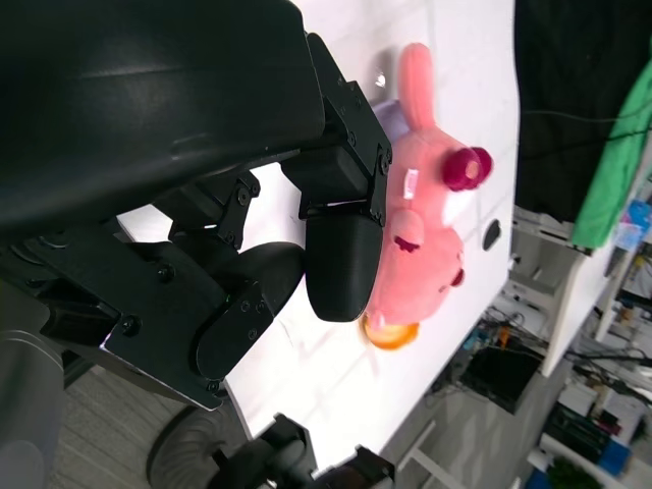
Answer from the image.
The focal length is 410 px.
1. Guess how far the doll at x=423, y=256 is from the lens. Round it.
34 cm
2. Of the spot at x=136, y=317 and the spot at x=290, y=329, which lies nearer to the camera?
the spot at x=136, y=317
3. Depth-wise, which is further back, the spot at x=195, y=464 or the spot at x=511, y=362?
the spot at x=511, y=362
4. what is distance of the spot at x=315, y=191 to the camera
Round it.
13 cm
5. how far is the spot at x=54, y=248 from the spot at x=290, y=329 in real life
Round it.
35 cm
